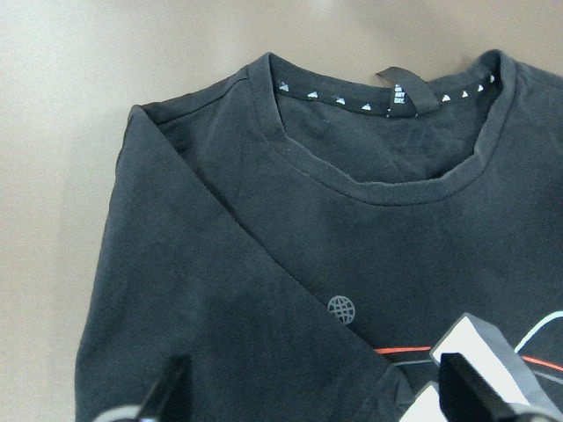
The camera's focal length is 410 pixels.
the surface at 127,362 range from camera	22.7cm.
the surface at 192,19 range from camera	36.1cm.
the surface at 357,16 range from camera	38.8cm.
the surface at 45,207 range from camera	26.7cm.
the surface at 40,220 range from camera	26.2cm.
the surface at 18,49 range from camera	32.2cm.
